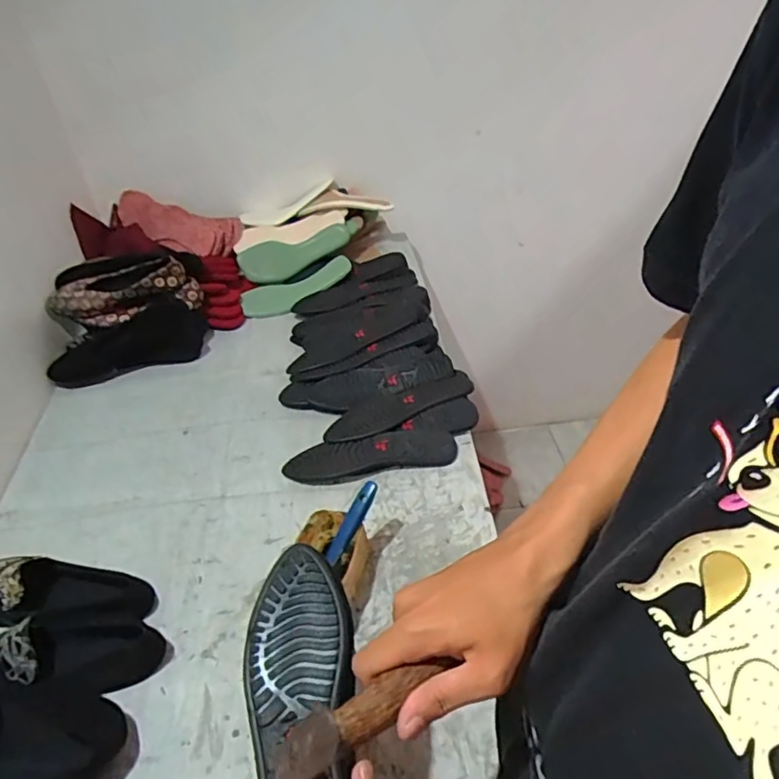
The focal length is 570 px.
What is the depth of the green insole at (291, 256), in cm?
119.0
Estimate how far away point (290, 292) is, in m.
1.120
